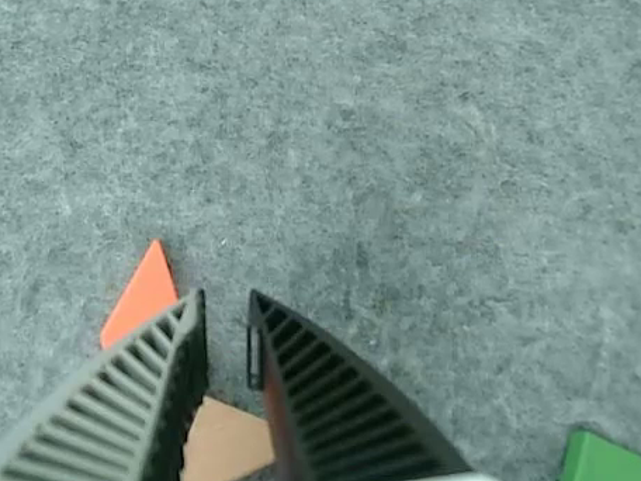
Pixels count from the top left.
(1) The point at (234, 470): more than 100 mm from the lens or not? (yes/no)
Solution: Yes
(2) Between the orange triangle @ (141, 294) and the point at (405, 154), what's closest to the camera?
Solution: The orange triangle @ (141, 294)
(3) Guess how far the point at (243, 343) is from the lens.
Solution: 198 mm
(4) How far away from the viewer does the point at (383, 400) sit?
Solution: 101 mm
